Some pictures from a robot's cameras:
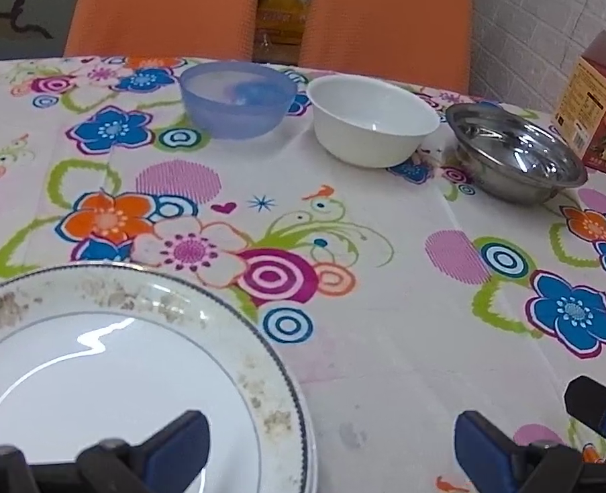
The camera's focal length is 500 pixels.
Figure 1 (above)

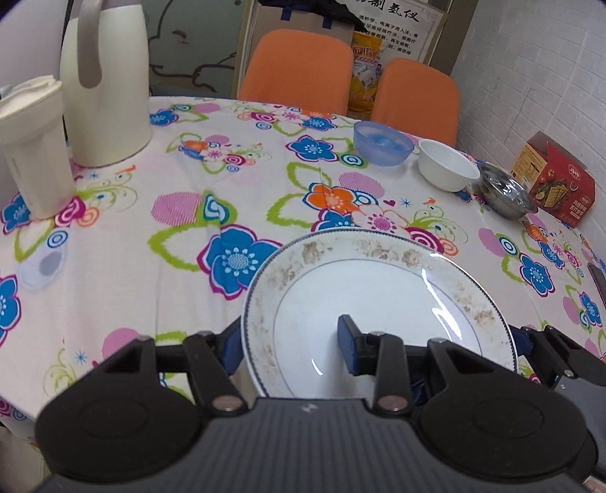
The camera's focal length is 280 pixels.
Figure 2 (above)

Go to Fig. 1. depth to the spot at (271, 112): 39.3 cm
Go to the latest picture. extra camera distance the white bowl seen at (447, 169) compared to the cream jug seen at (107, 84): 15.8 cm
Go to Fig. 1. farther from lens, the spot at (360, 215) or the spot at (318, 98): The spot at (318, 98)
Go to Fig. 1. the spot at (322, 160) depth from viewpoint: 41.9 cm
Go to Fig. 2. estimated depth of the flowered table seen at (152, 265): 21.2 cm
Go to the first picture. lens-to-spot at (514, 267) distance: 35.3 cm
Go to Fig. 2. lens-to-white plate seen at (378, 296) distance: 18.8 cm
